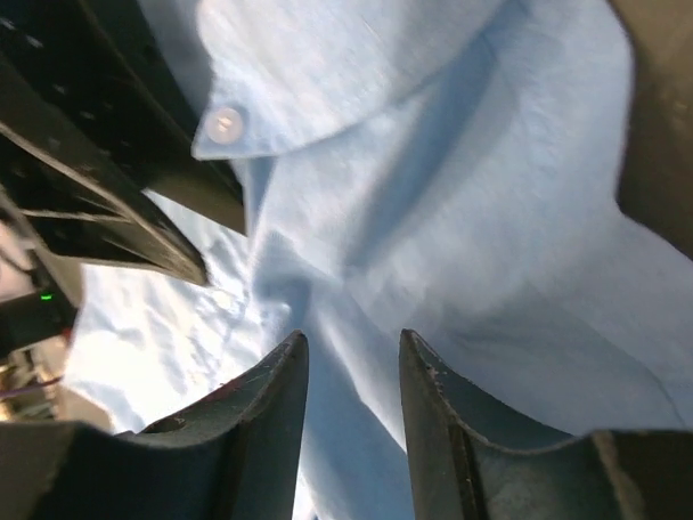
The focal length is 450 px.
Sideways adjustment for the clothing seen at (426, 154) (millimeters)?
Right 21 millimeters.

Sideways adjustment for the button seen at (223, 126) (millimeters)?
Left 41 millimeters.

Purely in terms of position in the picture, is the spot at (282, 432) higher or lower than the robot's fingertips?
Lower.

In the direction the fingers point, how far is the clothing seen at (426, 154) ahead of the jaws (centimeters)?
Roughly 2.6 centimeters.

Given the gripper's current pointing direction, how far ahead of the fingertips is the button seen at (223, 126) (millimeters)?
Roughly 47 millimeters.

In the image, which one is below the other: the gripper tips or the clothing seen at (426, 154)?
The gripper tips.

